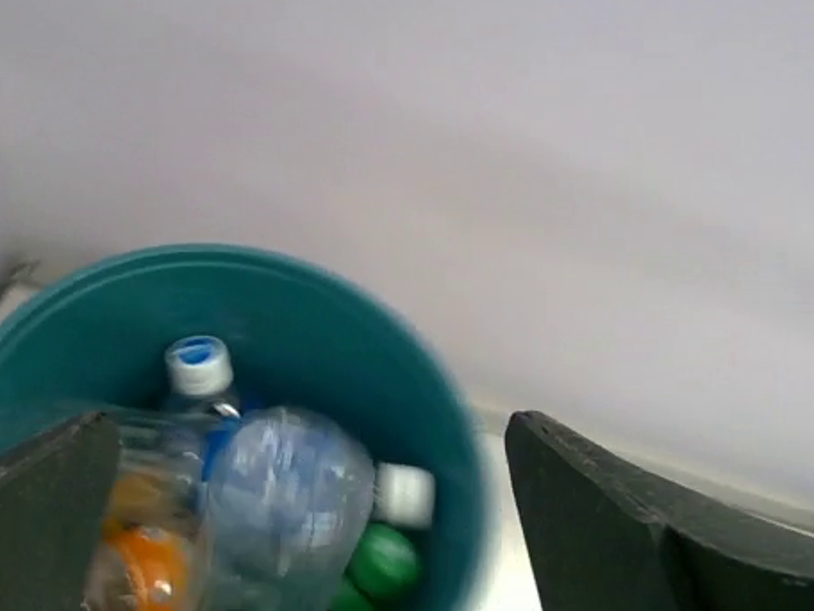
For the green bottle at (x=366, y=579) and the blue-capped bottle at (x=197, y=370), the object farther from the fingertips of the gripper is the blue-capped bottle.
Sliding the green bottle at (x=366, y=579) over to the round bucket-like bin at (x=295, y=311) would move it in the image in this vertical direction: up.
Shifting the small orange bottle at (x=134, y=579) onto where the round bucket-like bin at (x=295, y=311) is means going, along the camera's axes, 0.079m to the right, 0.138m up and 0.045m forward.
